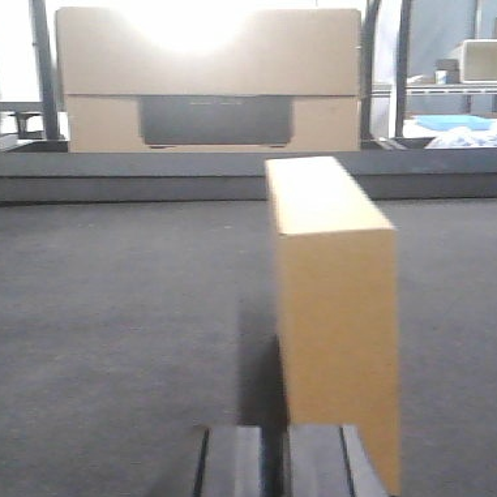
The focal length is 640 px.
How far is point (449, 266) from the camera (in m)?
0.72
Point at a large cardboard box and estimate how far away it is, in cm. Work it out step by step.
Position in the image: (286, 72)
Endpoints: (61, 78), (359, 78)
Span in pixels = 359 − 61 = 298 px
True span ≈ 45.9 cm
Depth = focal length × true span / span in pixels = 640 × 45.9 / 298 = 98.6 cm
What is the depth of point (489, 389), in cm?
45.9
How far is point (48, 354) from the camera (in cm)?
51.6
